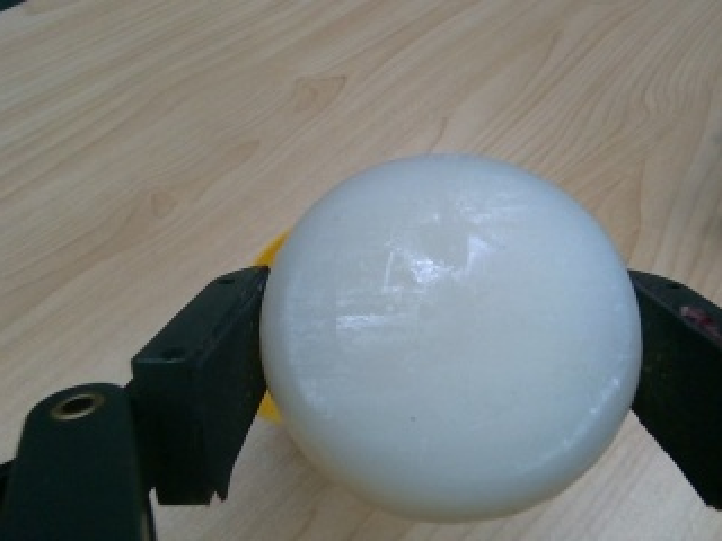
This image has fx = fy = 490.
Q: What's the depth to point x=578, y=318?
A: 7.6cm from the camera.
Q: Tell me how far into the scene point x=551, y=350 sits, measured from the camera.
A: About 7.4cm.
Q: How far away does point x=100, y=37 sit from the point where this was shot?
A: Point x=100, y=37 sits about 29.8cm away.
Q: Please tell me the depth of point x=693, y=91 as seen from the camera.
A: 28.6cm or so.
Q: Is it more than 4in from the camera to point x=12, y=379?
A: yes
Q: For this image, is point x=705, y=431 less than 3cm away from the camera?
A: no
